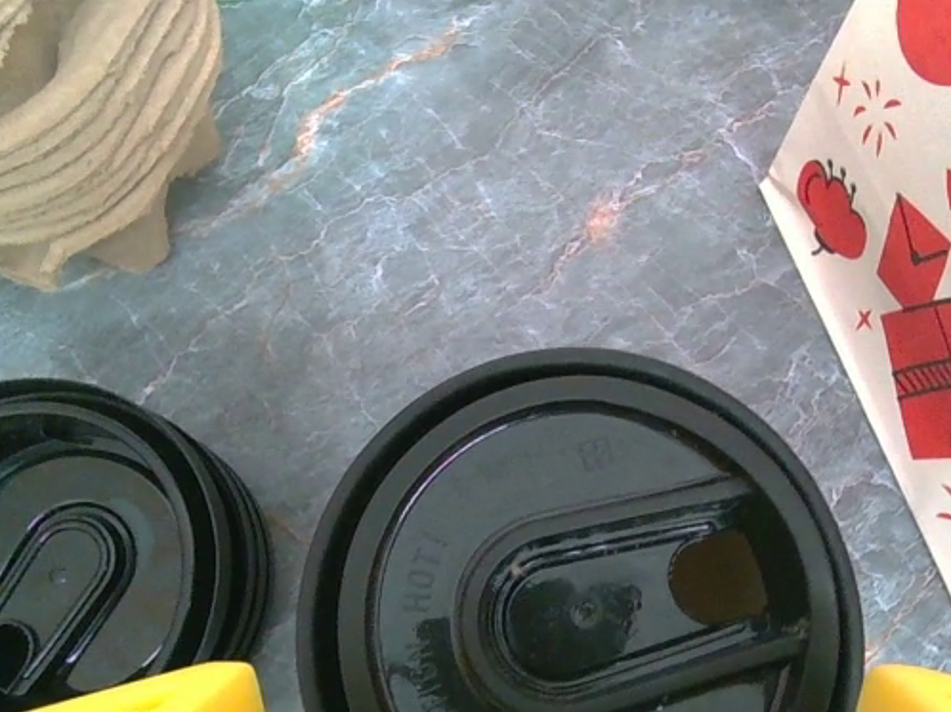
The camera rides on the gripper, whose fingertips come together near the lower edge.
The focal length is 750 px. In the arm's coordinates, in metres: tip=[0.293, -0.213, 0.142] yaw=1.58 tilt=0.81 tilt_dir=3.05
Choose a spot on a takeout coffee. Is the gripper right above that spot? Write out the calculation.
Takeout coffee: pixel (587, 613)
Going straight down, the gripper lands at: (550, 701)
Offset right in the picture ≈ 0.006 m
Offset up in the picture ≈ 0.012 m
Picture right, in the arm's axes = (cos(yaw), sin(yaw)) = (cos(1.58), sin(1.58)) = (-0.009, 1.000)
Picture up, in the arm's axes = (-sin(yaw), cos(yaw)) = (-1.000, -0.009)
Move = offset right · picture right + offset up · picture up = 0.006 · (-0.009, 1.000) + 0.012 · (-1.000, -0.009) = (-0.012, 0.006) m
New position = tip + move = (0.293, -0.213) + (-0.012, 0.006) = (0.281, -0.207) m
Distance to move = √((-0.012)² + 0.006²) = 0.013 m
Lined up (within 0.02 m)? 0.013 < 0.02, so yes
